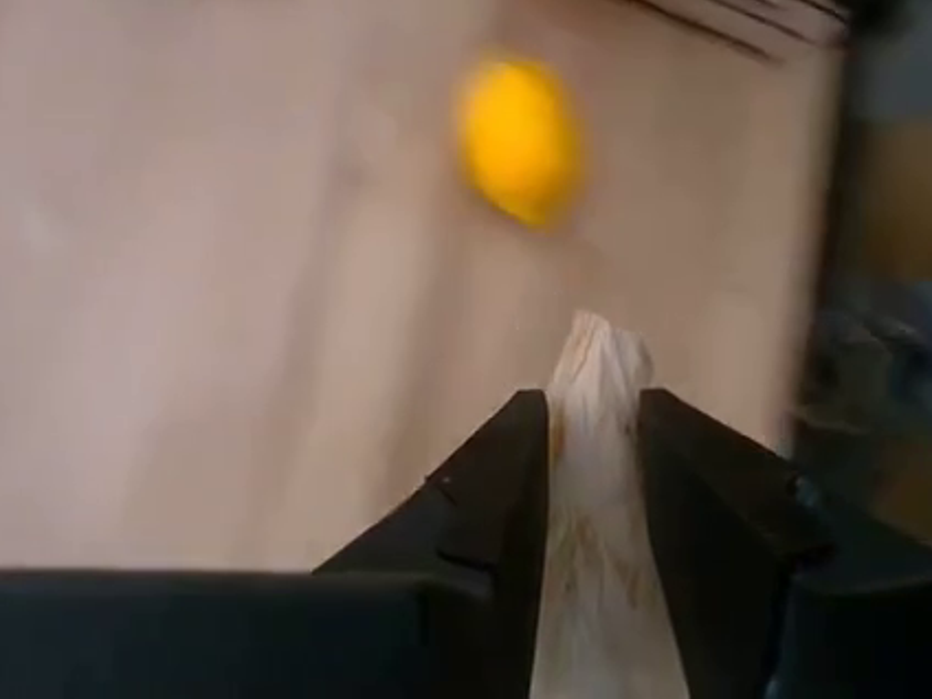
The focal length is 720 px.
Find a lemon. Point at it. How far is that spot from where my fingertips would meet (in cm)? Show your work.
Where the fingertips would meet: at (590, 435), depth ≈ 11.0 cm
Lemon: at (515, 119), depth ≈ 28.3 cm
Forward = object depth - fingertip depth = 28.3 - 11.0 = 17.3 cm
Right of the fingertips ≈ -1.4 cm
Down from the fingertips ≈ -9.5 cm
Straight-line distance = √(forward² + right² + down²) = √(17.3² + (-1.4)² + (-9.5)²) = 19.8 cm
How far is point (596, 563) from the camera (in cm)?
10.1
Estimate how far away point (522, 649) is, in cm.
7.4
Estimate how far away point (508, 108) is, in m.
0.284
